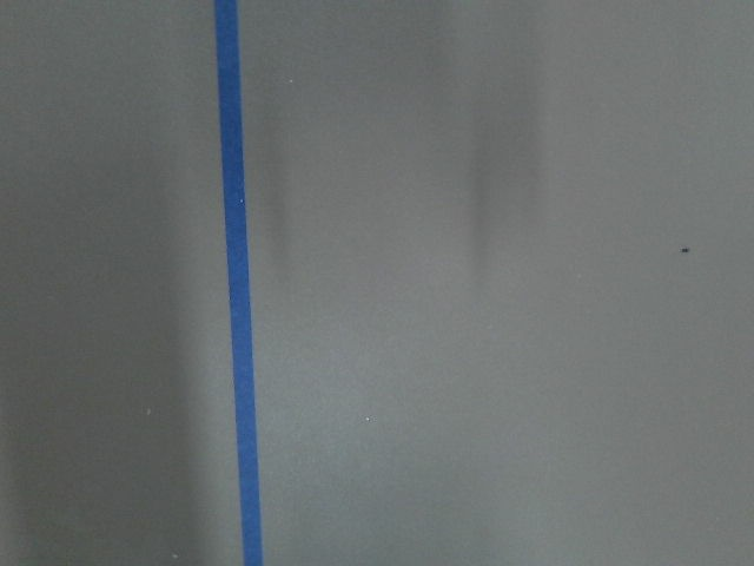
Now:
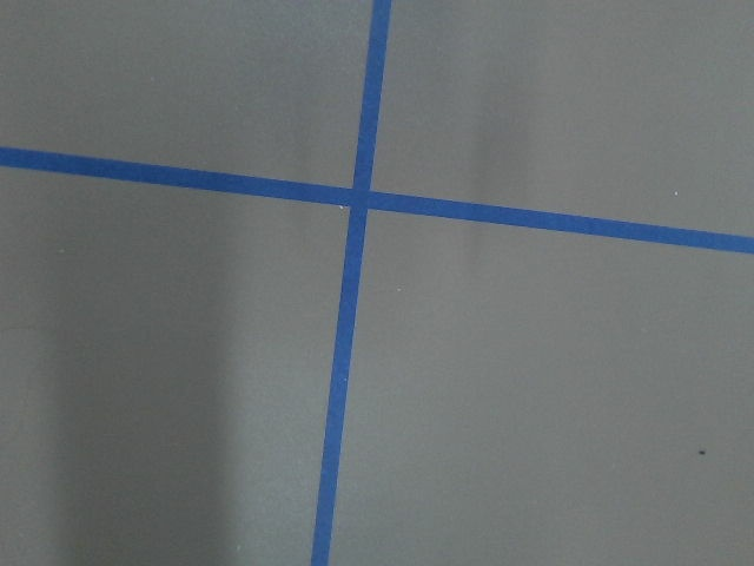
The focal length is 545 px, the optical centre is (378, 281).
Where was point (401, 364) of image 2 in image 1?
[309, 178]
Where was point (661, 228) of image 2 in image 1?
out of view
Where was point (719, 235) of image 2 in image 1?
out of view
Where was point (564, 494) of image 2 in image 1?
[525, 316]
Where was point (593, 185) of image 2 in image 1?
out of view
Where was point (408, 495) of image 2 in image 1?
[340, 335]
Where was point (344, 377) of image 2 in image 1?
[242, 201]
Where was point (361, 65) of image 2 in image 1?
out of view
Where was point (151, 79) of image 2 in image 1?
out of view
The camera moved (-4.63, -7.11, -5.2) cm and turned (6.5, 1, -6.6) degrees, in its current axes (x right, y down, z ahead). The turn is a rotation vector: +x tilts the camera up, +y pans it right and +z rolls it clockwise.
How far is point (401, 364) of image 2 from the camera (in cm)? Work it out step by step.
In image 1: (309, 178)
Lens distortion: small
Corrected for the turn = (309, 178) rotated by (-6.5, -1, 6.6) degrees = (309, 233)
Parallax in y = 233 - 364 = -131 px
Pixels from centre = 233 - 281 = -48 px
Depth = (focal length · move down - pixels from centre · move ahead) / parallax = (545 · (-7.11) - (-48) · (-5.2)) / (-131) = (-3874.95 - 249.6) / (-131) = -4124.55 / (-131) = 31.5 cm
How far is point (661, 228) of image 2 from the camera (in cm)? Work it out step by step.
In image 1: out of view, so can't triangulate
Estimated depth ≈ 32.4 cm
